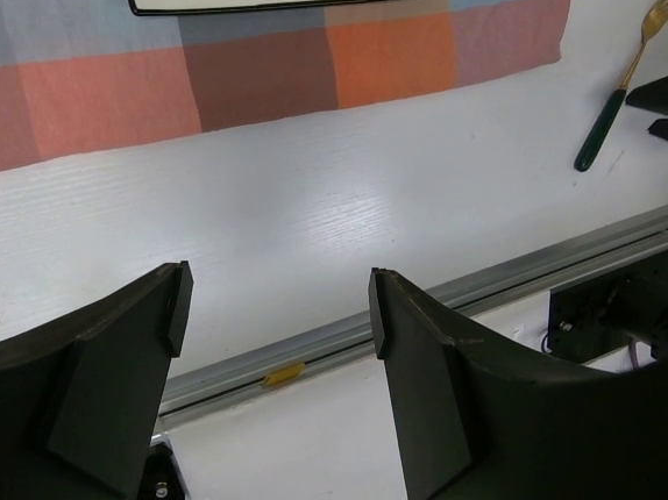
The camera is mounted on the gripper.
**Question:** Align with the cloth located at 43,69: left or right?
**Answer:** left

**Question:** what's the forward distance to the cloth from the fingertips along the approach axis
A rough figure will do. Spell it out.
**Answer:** seventeen centimetres

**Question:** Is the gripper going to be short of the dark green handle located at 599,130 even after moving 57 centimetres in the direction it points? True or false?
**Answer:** false

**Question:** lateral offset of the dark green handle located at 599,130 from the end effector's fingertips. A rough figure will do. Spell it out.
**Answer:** thirty centimetres right

